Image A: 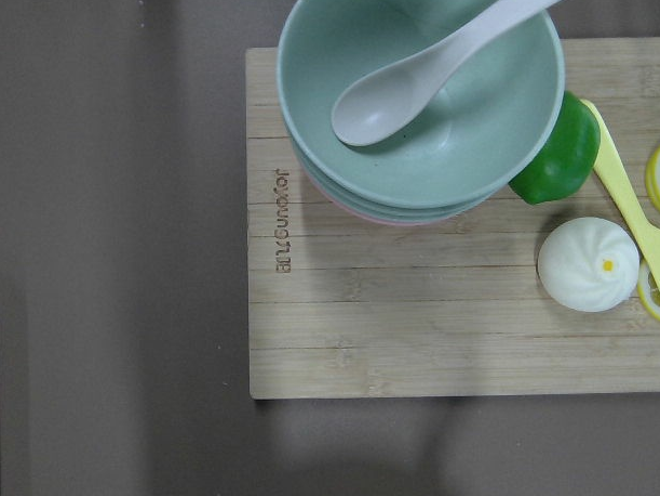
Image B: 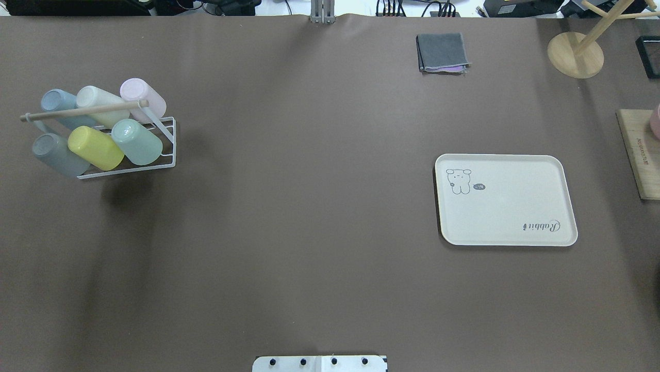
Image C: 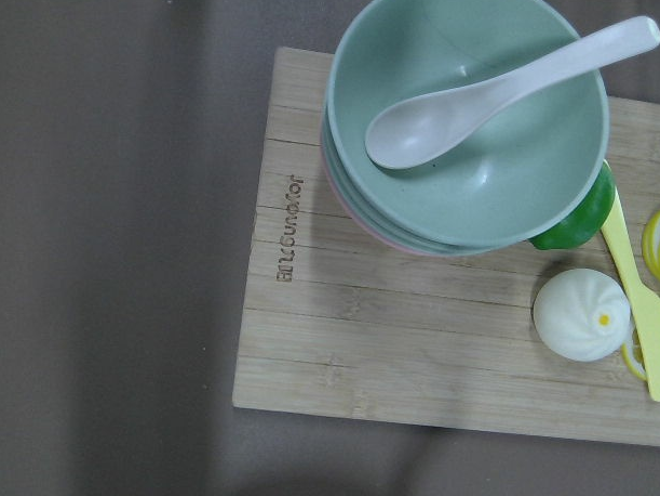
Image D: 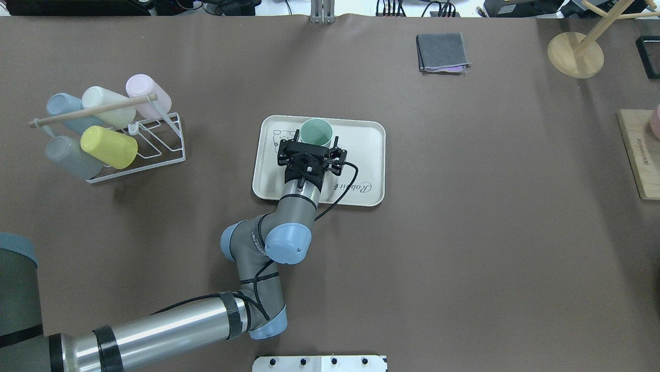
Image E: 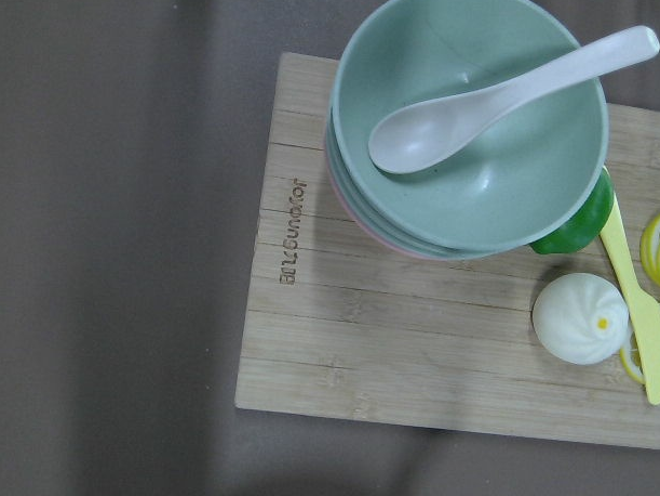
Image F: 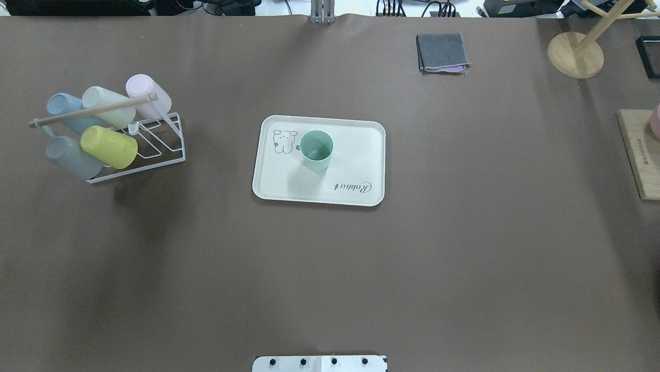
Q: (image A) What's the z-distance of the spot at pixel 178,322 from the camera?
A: The spot at pixel 178,322 sits 35 centimetres from the camera.
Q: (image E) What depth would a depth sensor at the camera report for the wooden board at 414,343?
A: The depth of the wooden board at 414,343 is 34 centimetres.
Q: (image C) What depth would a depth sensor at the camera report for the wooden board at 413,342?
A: The depth at the wooden board at 413,342 is 34 centimetres.
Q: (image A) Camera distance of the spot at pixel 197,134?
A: From where the picture was taken, the spot at pixel 197,134 is about 35 centimetres away.
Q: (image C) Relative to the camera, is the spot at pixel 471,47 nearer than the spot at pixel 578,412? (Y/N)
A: Y
